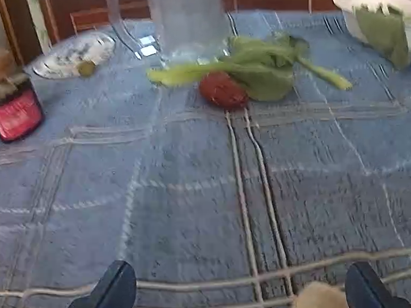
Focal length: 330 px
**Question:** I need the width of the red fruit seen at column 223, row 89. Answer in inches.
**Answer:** 1.1 inches.

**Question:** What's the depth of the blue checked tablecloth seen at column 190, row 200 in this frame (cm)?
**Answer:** 19.7 centimeters.

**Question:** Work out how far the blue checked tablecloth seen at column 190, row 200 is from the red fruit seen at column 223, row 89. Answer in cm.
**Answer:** 11.0 centimeters.

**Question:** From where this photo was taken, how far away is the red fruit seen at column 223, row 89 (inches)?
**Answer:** 10.4 inches.

